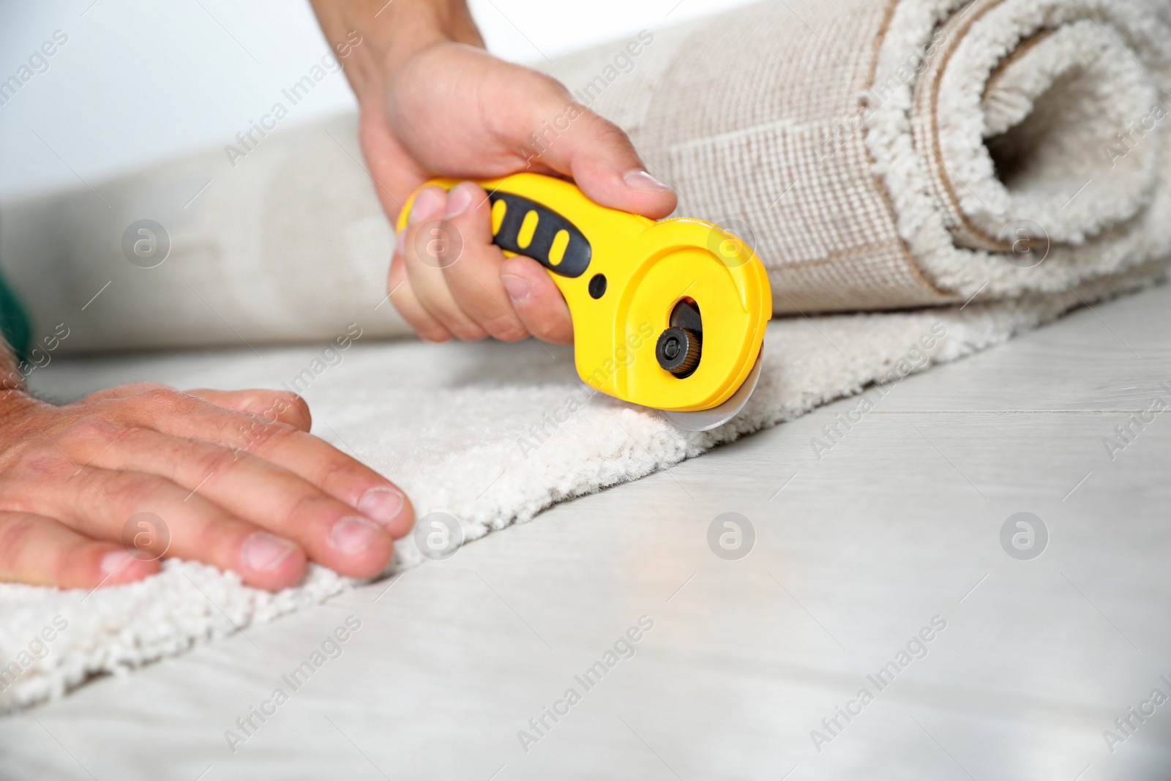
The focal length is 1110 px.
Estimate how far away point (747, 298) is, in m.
0.41
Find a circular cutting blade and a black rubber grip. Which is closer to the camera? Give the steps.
Circular cutting blade: at (720, 410), depth ≈ 44.0 cm
Black rubber grip: at (541, 236), depth ≈ 50.9 cm
Compare the depths: 44.0 < 50.9
Answer: circular cutting blade
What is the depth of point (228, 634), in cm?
35.3
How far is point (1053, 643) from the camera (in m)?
0.30
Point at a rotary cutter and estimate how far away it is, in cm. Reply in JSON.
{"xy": [641, 296], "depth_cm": 46.1}
